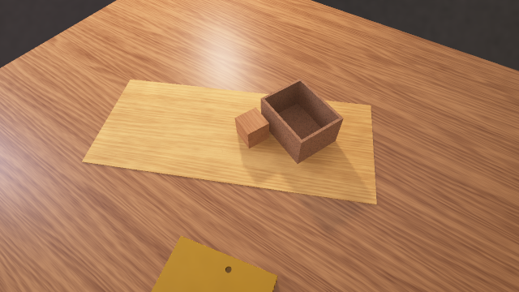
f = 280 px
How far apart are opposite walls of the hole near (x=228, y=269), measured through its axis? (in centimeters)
0.8cm
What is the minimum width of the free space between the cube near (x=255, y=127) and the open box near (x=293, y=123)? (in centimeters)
0.8cm
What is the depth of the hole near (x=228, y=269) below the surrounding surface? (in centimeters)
0.6cm
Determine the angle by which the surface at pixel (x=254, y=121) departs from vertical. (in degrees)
90 degrees
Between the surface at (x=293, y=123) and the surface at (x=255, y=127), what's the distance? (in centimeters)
8.8cm
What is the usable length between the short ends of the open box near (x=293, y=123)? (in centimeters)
10.3cm
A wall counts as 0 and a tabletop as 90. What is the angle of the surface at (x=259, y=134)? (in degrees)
0 degrees
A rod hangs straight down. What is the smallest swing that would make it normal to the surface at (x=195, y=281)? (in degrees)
0 degrees
